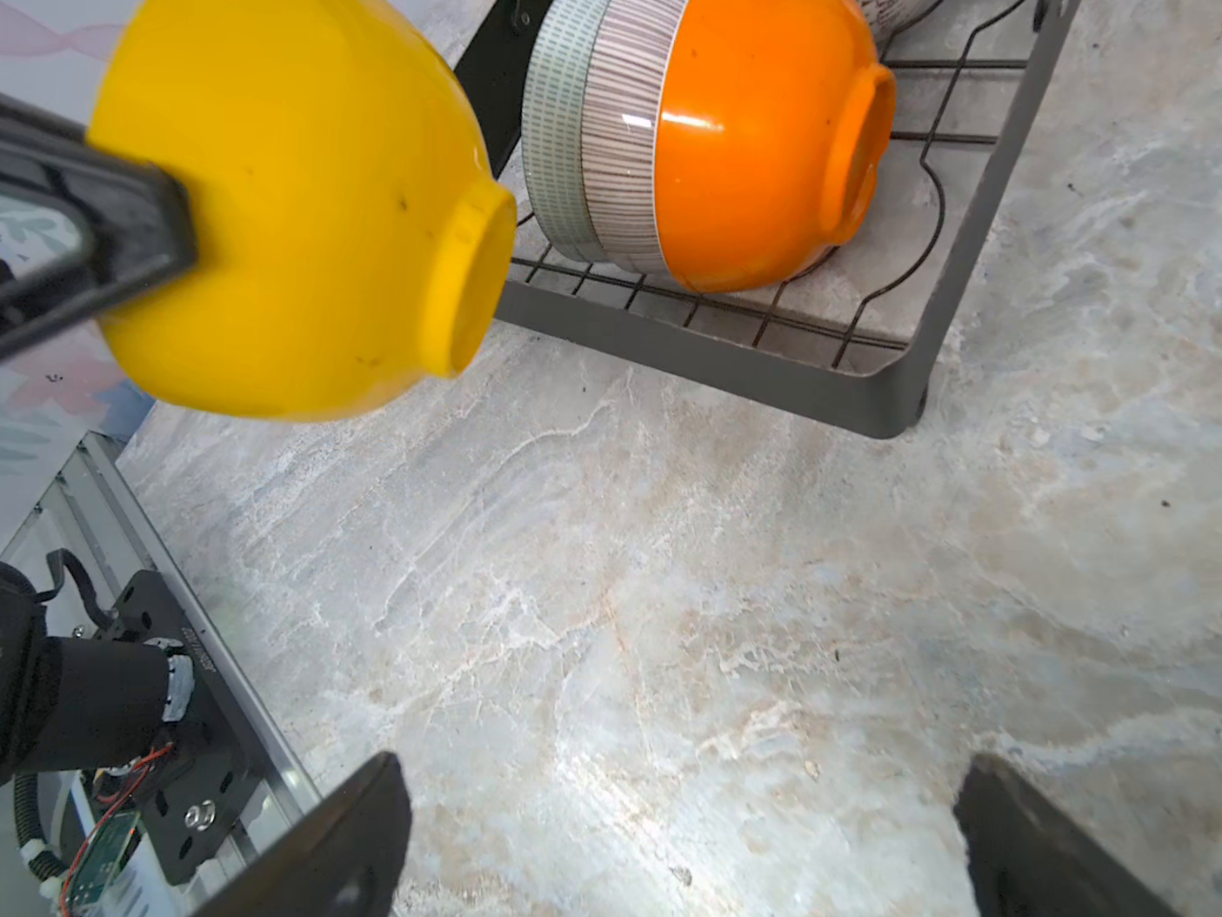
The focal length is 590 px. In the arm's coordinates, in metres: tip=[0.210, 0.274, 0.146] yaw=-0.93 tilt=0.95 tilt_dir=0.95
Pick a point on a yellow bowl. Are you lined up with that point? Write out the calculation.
Yellow bowl: at (277, 90)
Going straight down, the gripper lands at: (839, 763)
Offset right in the picture ≈ -0.068 m
Offset up in the picture ≈ 0.117 m
Picture right, in the arm's axes = (cos(yaw), sin(yaw)) = (cos(-0.93), sin(-0.93)) = (0.598, -0.802)
Picture up, in the arm's axes = (-sin(yaw), cos(yaw)) = (0.802, 0.598)
Move = offset right * picture right + offset up * picture up = -0.068 * (0.598, -0.802) + 0.117 * (0.802, 0.598) = (0.053, 0.125) m
New position = tip + move = (0.210, 0.274) + (0.053, 0.125) = (0.263, 0.399) m
Distance to move = sqrt(0.053^2 + 0.125^2) = 0.136 m
Lined up (within 0.02 m)? 0.136 >= 0.02, so no
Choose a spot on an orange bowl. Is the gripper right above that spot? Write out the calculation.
Orange bowl: at (776, 115)
Going straight down, the gripper lands at: (839, 763)
Offset right in the picture ≈ 0.013 m (as if seen from straight overhead; perspective puts the point's pixel left of the landing spot)
Offset up in the picture ≈ 0.183 m
Picture right, in the arm's axes = (cos(yaw), sin(yaw)) = (cos(-0.93), sin(-0.93)) = (0.598, -0.802)
Picture up, in the arm's axes = (-sin(yaw), cos(yaw)) = (0.802, 0.598)
Move = offset right * picture right + offset up * picture up = 0.013 * (0.598, -0.802) + 0.183 * (0.802, 0.598) = (0.155, 0.099) m
New position = tip + move = (0.210, 0.274) + (0.155, 0.099) = (0.365, 0.373) m
Distance to move = sqrt(0.155^2 + 0.099^2) = 0.184 m
Lined up (within 0.02 m)? 0.184 >= 0.02, so no
